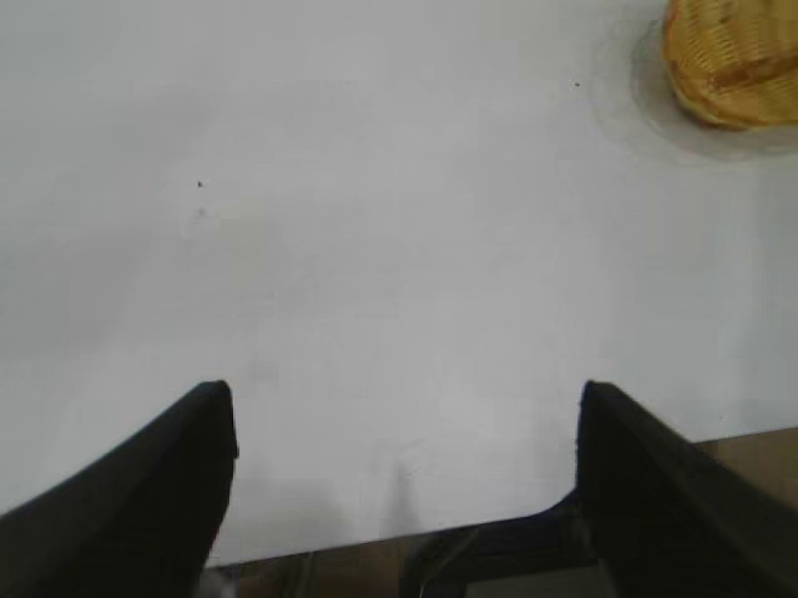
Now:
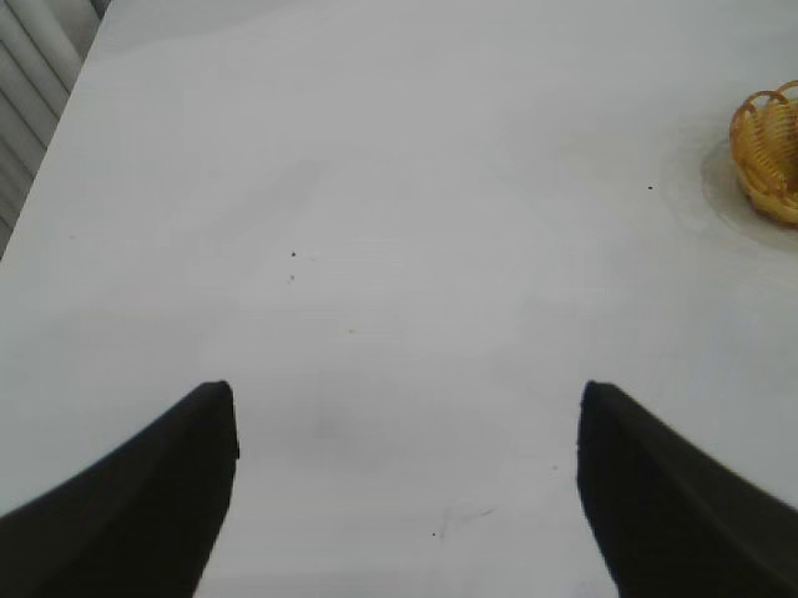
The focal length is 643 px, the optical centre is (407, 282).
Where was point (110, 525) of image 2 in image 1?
on the gripper
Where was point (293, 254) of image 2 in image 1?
[199, 185]
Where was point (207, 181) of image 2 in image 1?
[87, 89]
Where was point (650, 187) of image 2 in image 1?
[576, 83]
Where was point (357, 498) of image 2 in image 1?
[292, 441]
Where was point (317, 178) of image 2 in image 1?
[215, 82]
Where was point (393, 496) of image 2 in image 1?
[327, 436]
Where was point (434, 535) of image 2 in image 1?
[367, 468]
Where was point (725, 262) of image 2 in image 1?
[645, 170]
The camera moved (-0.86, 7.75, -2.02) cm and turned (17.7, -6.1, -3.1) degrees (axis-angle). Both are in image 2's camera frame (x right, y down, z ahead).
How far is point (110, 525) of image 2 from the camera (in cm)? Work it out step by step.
Same point in image 1: it moves with the camera, so can't triangulate
Estimated depth ≈ 7.6 cm
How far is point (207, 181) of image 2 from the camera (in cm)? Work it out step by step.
Same point in image 1: (87, 89)
Lens distortion: small
Without the rotation = (87, 89) rotated by (-17.7, 6.1, 3.1) degrees = (185, 283)
Shift in y = 283 - 181 = 102 px
Pixels from centre = 283 - 282 = 1 px
Depth = (focal length · move down - pixels from centre · move ahead) / shift = (643 · 7.75 - 1 · (-2.02)) / 102 = (4983.25 - (-2.02)) / 102 = 4985.27 / 102 = 48.9 cm
